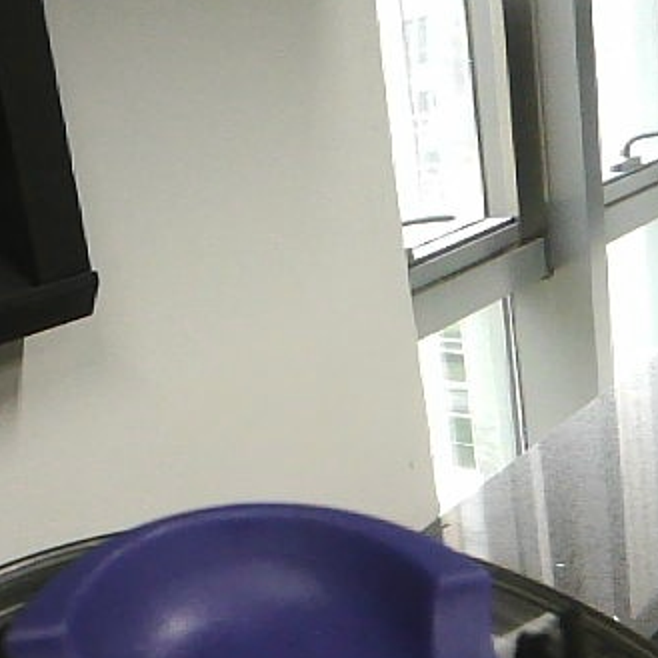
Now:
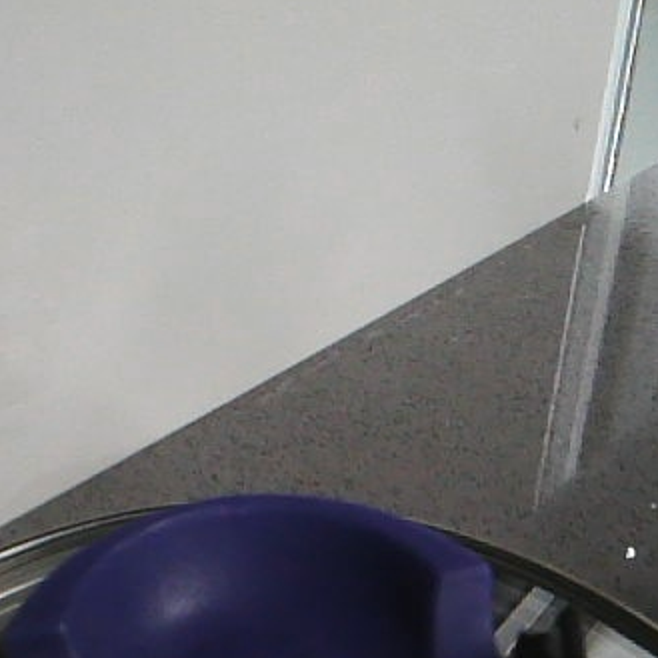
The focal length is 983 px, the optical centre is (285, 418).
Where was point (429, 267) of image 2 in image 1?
hidden
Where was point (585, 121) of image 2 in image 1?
[416, 464]
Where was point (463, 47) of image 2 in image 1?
[292, 445]
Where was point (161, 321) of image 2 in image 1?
out of view
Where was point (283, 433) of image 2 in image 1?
out of view
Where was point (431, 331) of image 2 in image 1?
hidden
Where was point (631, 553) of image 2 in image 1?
out of view
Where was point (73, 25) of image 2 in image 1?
out of view
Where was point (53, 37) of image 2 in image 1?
out of view
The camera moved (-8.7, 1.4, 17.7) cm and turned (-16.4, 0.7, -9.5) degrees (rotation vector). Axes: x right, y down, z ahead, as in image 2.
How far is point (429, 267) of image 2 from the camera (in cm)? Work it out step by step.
Match in image 1: hidden, so can't triangulate
Depth by eye ≈ 61.2 cm
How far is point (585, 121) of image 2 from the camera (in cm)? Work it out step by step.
Match in image 1: (416, 464)
Lens distortion: small
Without the rotation = (416, 464) rotated by (16.4, -0.7, 9.5) degrees = (421, 200)
Disparity in x = 421 - 585 = -164 px
Pixels from centre = 421 - 285 = 136 px
Depth = (focal length · move right - pixels from centre · move ahead) / disparity = (983 · (-8.7) - 136 · 17.7) / (-164) = (-8552.1 - 2407.2) / (-164) = -10959.3 / (-164) = 66.8 cm
